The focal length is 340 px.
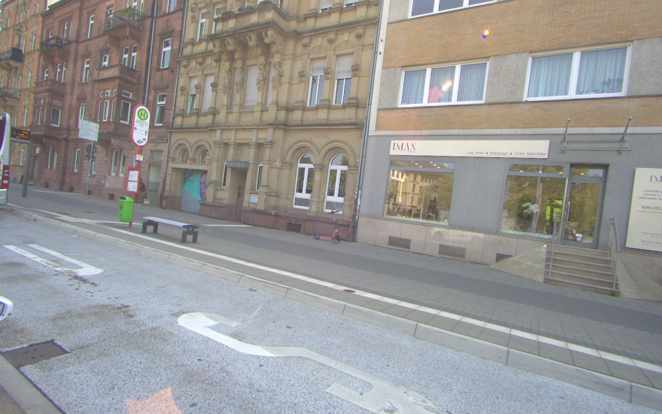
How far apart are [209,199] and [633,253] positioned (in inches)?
692

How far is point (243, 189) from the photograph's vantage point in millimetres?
18624

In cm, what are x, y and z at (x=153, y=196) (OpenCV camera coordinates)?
(-1209, -129, 2303)

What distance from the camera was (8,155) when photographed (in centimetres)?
1004

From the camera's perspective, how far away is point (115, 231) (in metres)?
9.02

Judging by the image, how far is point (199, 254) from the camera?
7119 mm

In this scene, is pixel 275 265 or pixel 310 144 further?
pixel 310 144

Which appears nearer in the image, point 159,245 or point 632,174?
point 159,245

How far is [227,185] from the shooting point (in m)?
17.9

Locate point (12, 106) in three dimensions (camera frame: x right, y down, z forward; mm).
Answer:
(-33370, -10964, 35474)

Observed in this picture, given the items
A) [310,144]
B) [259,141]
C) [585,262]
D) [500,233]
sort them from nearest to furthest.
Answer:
[585,262], [500,233], [310,144], [259,141]

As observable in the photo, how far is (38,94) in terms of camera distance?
2892cm

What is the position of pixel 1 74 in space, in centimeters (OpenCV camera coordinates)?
(-3651, -1501, 3751)

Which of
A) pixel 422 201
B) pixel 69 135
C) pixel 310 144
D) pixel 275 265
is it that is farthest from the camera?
pixel 69 135

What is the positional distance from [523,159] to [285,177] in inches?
392

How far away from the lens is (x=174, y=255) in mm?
6700

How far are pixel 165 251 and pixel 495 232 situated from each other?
33.0 ft

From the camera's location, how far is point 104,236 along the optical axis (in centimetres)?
806

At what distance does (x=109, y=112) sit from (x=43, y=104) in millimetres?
10858

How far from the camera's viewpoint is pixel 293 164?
53.6 feet

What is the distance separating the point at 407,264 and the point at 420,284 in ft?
8.38

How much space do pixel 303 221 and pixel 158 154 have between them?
500 inches

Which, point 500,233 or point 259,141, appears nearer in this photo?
point 500,233
